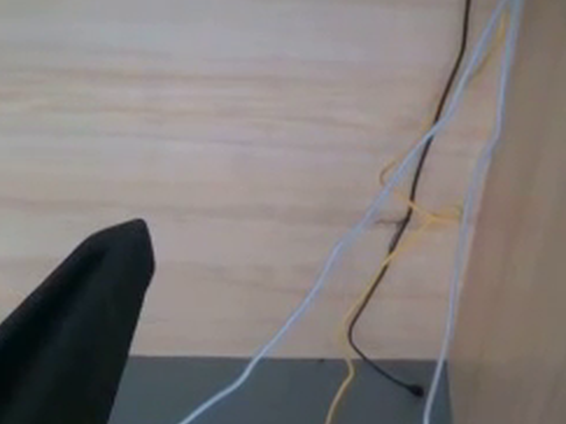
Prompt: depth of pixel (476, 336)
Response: Approx. 0.960 meters

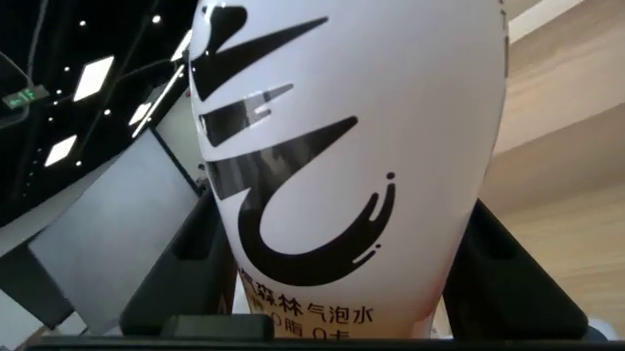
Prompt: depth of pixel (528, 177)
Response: Approx. 0.424 meters

